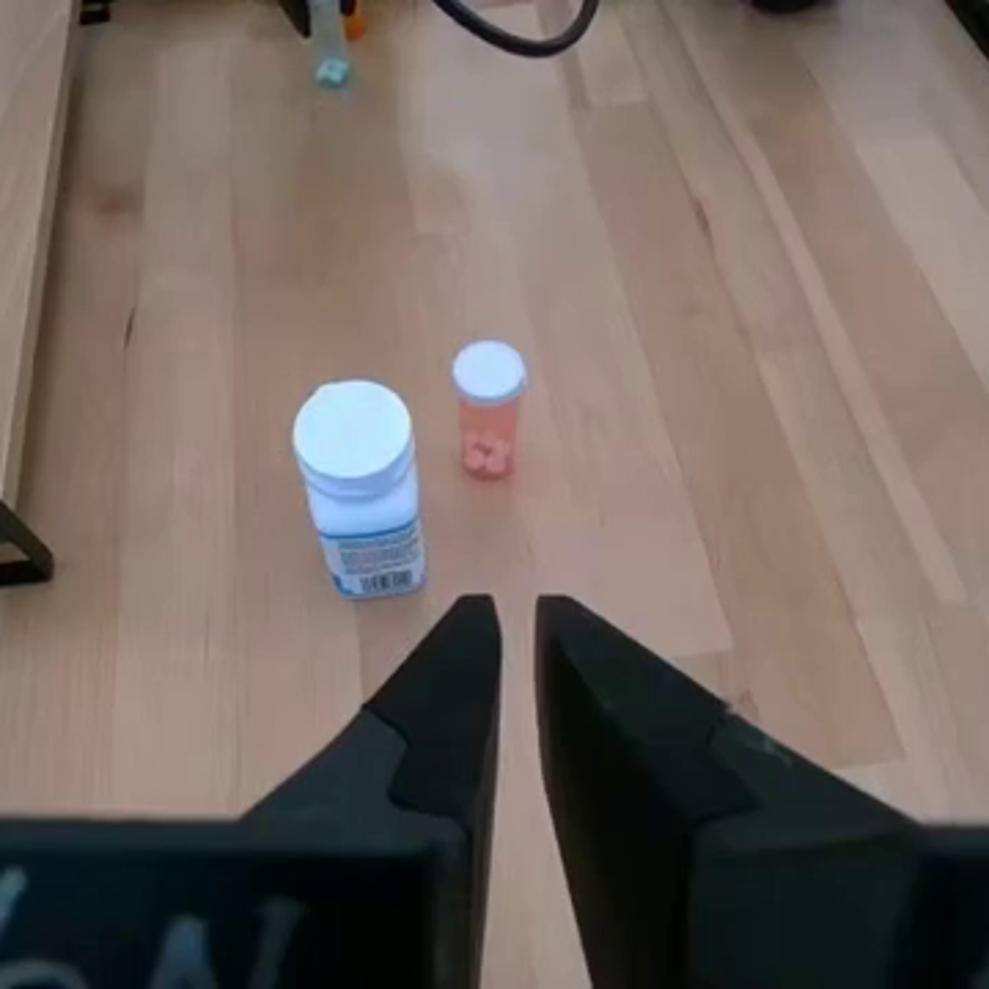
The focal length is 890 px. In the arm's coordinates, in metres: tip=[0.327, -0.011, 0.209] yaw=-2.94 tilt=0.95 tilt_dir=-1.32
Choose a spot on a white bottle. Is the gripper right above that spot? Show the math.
White bottle: pixel (361, 484)
Going straight down, the gripper lands at: (505, 912)
Error right in the picture ≈ -0.041 m
Error up in the picture ≈ 0.113 m
Picture right, in the arm's axes = (cos(yaw), sin(yaw)) = (cos(-2.94), sin(-2.94)) = (-0.980, -0.200)
Picture up, in the arm's axes = (-sin(yaw), cos(yaw)) = (0.200, -0.980)
Move = error right * picture right + error up * picture up = -0.041 * (-0.980, -0.200) + 0.113 * (0.200, -0.980) = (0.063, -0.103) m
Target = tip + move = (0.327, -0.011) + (0.063, -0.103) = (0.390, -0.114) m
Length of the move = sqrt(0.063^2 + (-0.103)^2) = 0.121 m
Lined up (within 0.02 m)? 0.121 >= 0.02, so no
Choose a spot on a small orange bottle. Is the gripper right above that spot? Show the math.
Small orange bottle: pixel (487, 413)
Going straight down, the gripper lands at: (505, 912)
Error right in the picture ≈ 0.001 m
Error up in the picture ≈ 0.163 m
Picture right, in the arm's axes = (cos(yaw), sin(yaw)) = (cos(-2.94), sin(-2.94)) = (-0.980, -0.200)
Picture up, in the arm's axes = (-sin(yaw), cos(yaw)) = (0.200, -0.980)
Move = error right * picture right + error up * picture up = 0.001 * (-0.980, -0.200) + 0.163 * (0.200, -0.980) = (0.032, -0.160) m
Target = tip + move = (0.327, -0.011) + (0.032, -0.160) = (0.359, -0.171) m
Length of the move = sqrt(0.032^2 + (-0.160)^2) = 0.163 m
Lined up (within 0.02 m)? 0.163 >= 0.02, so no
